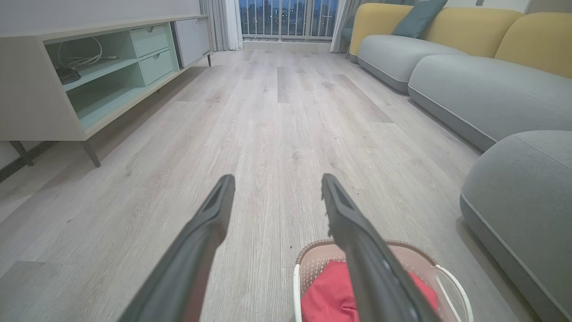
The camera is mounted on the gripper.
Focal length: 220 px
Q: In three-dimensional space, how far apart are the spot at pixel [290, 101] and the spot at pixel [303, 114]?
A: 27 centimetres
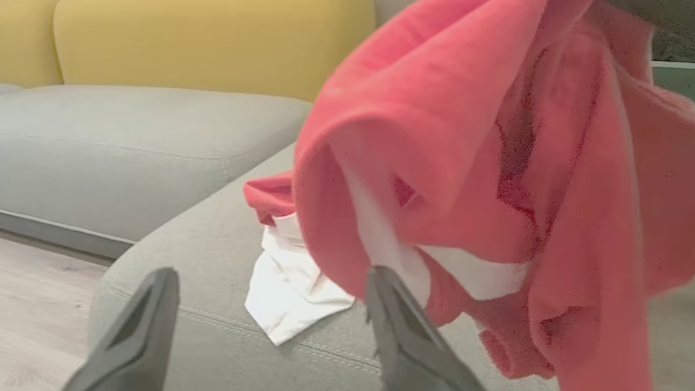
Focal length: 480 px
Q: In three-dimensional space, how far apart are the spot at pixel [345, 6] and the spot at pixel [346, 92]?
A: 137 centimetres
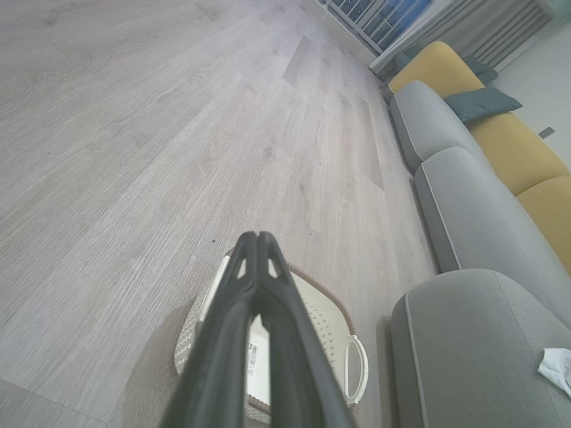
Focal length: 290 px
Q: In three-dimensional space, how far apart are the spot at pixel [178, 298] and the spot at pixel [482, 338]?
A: 63 centimetres
